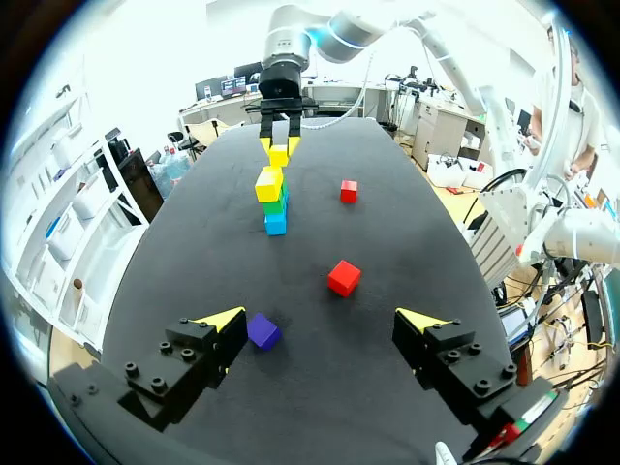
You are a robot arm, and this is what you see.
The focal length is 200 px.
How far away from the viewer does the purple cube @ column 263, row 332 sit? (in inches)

I'd say 8.0 in.

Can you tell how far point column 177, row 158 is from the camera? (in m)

About 1.605 m.

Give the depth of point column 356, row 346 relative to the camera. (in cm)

That's 21.5 cm.

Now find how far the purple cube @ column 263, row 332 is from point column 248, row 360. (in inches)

Close to 1.9 in.

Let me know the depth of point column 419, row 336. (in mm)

Close to 72 mm.

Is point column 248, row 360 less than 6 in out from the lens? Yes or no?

No.

